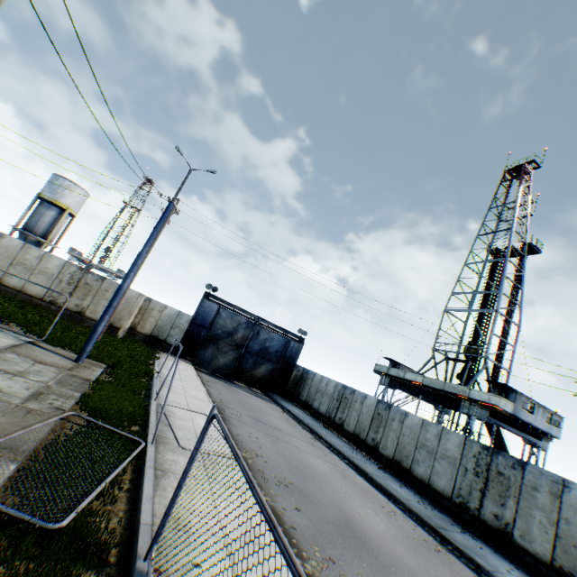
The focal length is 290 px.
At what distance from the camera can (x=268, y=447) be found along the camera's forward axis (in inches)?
470

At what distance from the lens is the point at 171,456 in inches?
287

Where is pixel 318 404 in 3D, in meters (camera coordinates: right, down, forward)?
(2.57, 9.87, 24.58)

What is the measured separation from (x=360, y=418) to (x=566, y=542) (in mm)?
11133

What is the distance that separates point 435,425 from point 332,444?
579 cm

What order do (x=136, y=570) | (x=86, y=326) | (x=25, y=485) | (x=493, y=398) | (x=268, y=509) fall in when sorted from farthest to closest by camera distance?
(x=493, y=398) > (x=86, y=326) > (x=25, y=485) > (x=136, y=570) > (x=268, y=509)

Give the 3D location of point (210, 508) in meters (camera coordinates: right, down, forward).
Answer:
(-1.59, 4.49, 5.89)

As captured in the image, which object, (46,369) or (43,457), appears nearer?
(43,457)

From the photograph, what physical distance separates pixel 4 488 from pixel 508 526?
15.7 meters

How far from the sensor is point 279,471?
991cm

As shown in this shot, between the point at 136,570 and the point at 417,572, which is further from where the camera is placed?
the point at 417,572

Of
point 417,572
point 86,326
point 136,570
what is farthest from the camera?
point 86,326

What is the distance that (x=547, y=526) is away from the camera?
10234 mm

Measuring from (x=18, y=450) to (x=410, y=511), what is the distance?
13.0m

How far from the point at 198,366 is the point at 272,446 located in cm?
1497

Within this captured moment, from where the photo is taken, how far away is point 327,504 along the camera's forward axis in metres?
8.98

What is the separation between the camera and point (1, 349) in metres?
9.46

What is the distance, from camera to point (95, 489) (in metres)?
5.11

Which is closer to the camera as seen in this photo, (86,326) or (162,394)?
(162,394)

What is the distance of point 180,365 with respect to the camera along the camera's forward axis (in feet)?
69.3

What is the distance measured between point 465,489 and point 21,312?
22313 millimetres

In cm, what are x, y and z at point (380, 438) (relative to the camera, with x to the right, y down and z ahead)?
(569, 924, 1777)

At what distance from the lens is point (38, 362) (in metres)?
9.68
